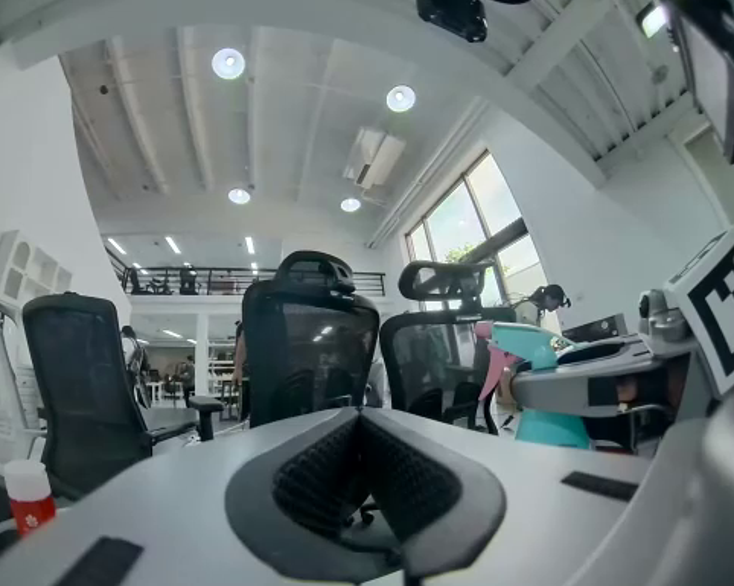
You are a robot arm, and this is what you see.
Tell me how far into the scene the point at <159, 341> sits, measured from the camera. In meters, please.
4.42 m
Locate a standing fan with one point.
I'd need a view that shows the standing fan, and this one doesn't.
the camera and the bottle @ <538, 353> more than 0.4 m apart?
No
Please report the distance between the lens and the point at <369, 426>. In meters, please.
0.10 m
